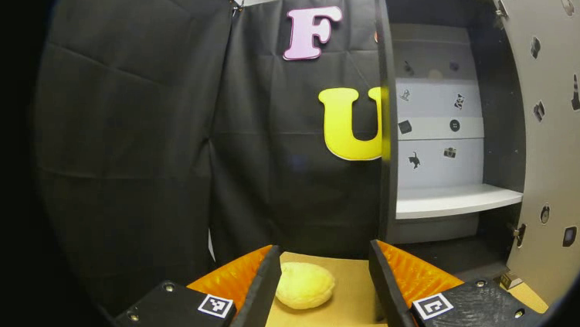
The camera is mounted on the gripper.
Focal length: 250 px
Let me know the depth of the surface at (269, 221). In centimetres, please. about 111.0 centimetres
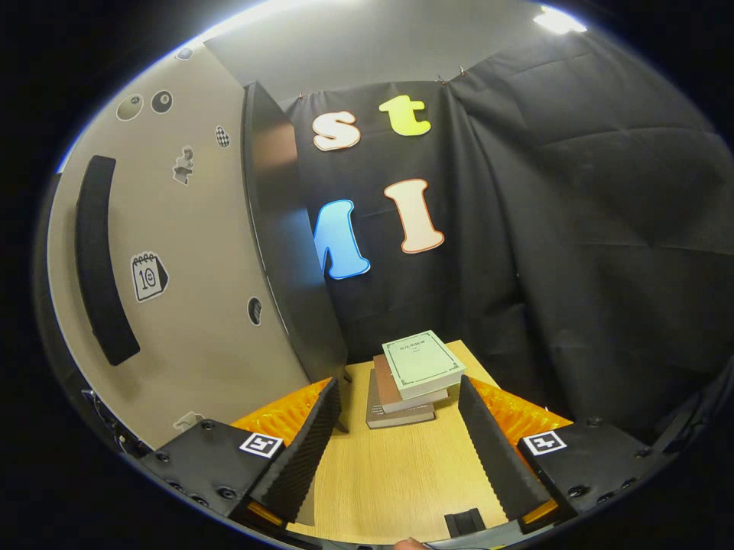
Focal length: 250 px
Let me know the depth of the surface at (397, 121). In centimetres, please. about 75.5 centimetres
